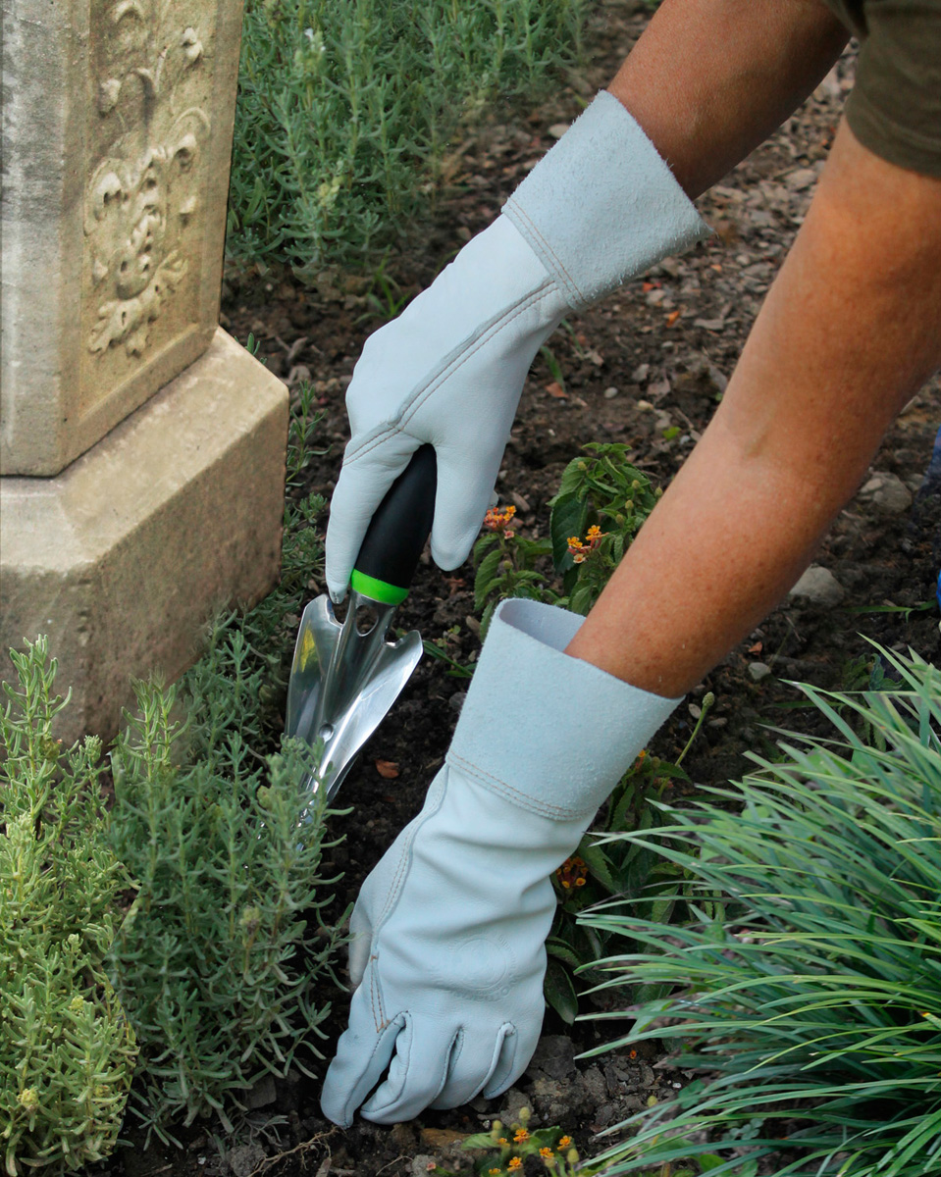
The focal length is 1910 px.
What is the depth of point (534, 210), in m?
1.057
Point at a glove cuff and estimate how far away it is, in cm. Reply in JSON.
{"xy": [548, 716], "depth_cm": 93.9}
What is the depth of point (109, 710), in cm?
110.5
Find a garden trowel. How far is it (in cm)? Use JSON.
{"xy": [359, 642], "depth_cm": 113.5}
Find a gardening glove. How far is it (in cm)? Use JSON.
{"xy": [481, 876], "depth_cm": 97.4}
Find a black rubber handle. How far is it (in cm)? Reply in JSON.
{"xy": [400, 524], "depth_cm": 109.0}
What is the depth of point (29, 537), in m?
1.042
